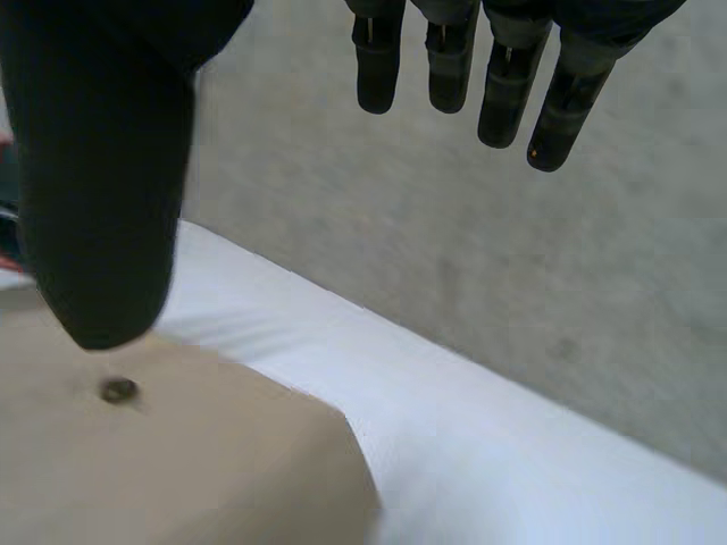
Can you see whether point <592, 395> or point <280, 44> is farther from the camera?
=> Point <280, 44> is the farther one.
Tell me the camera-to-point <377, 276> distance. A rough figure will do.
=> 0.71 m, roughly.
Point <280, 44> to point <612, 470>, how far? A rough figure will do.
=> Looks like 0.79 m.
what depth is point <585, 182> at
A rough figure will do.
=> Roughly 0.55 m.
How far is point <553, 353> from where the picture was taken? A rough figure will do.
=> Its depth is about 0.58 m.
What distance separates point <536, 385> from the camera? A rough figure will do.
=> About 0.60 m from the camera.
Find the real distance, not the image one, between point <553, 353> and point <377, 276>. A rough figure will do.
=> My estimate is 0.28 m.
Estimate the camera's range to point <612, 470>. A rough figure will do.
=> Roughly 0.45 m.
